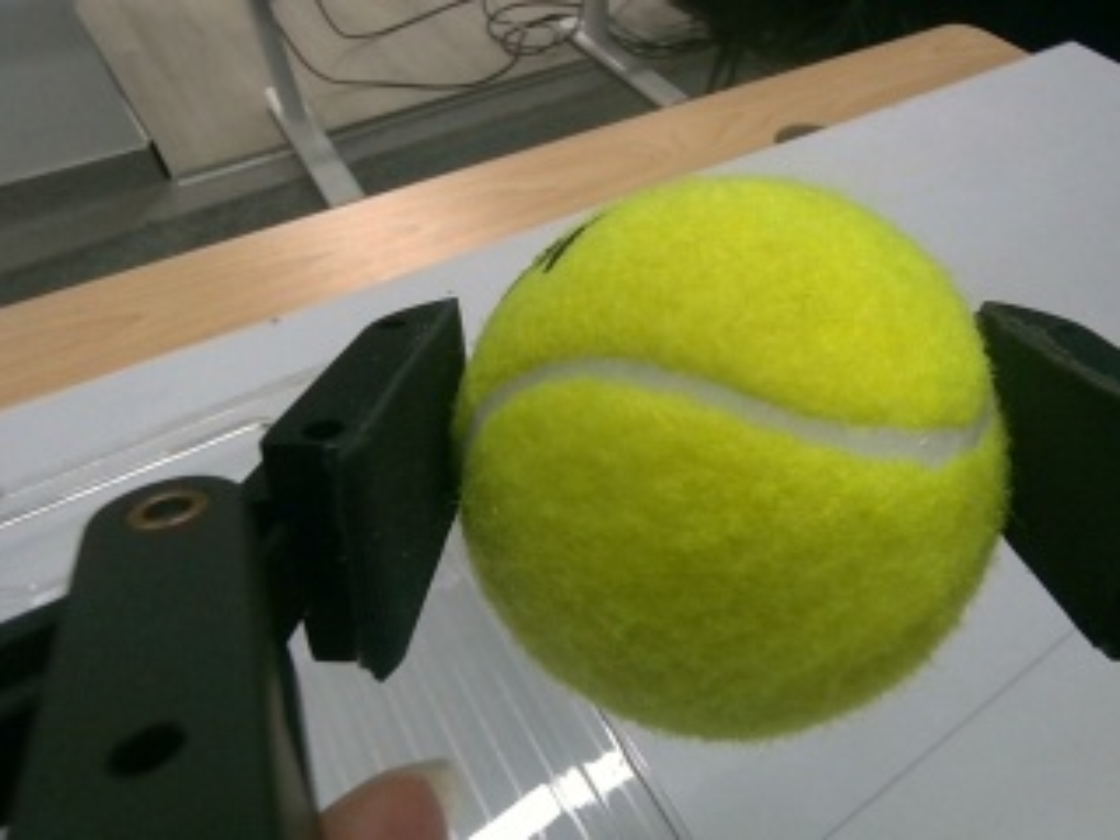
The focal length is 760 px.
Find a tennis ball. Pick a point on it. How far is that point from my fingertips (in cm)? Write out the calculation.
Where the fingertips would meet: at (702, 387), depth ≈ 10.8 cm
Tennis ball: at (733, 456), depth ≈ 7.6 cm
Forward = object depth − fingertip depth = 7.6 − 10.8 = -3.2 cm
Right of the fingertips ≈ 0.2 cm
Down from the fingertips ≈ 0.8 cm
Total distance = √(forward² + right² + down²) = √((-3.2)² + 0.2² + 0.8²) = 3.3 cm
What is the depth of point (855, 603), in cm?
7.9
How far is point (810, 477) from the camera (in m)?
0.08
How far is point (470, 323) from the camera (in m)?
0.35
